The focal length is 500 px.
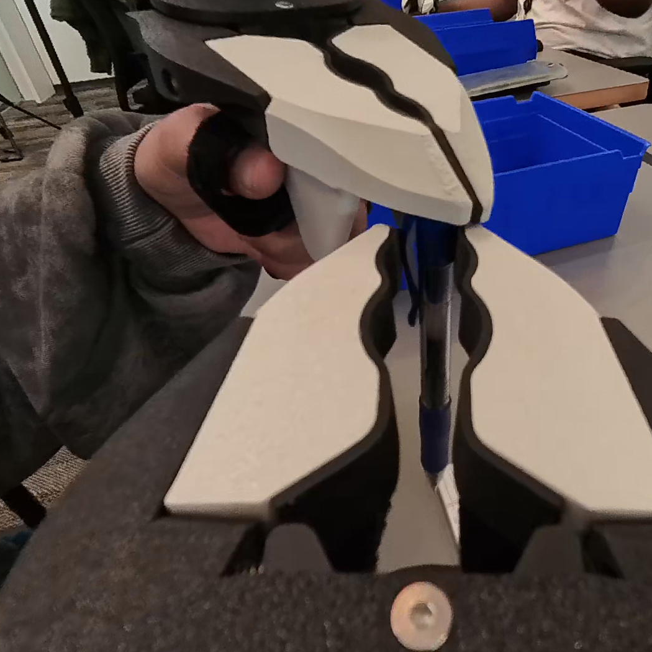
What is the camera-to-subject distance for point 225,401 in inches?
3.28

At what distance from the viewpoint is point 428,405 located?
168 millimetres

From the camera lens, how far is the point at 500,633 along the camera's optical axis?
0.161 ft

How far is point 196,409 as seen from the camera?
83 millimetres

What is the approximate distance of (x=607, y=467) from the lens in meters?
0.06

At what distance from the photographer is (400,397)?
369mm

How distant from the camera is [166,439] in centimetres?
7.9

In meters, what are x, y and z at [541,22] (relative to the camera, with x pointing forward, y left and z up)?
(1.141, -0.560, 0.793)

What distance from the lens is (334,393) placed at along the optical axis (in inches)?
3.21

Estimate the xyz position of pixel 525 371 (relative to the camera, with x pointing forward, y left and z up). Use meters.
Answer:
(0.079, -0.033, -0.007)

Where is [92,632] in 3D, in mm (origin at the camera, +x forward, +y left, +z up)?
(61, 22, -31)

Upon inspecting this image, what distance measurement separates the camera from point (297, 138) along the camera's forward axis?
0.402 feet
